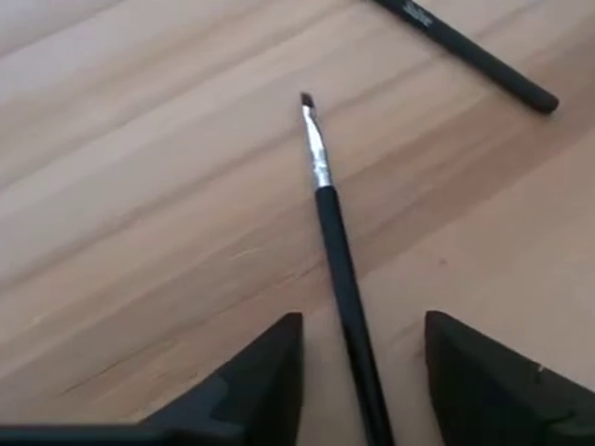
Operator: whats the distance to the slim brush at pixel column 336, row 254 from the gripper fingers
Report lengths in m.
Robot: 0.03 m.
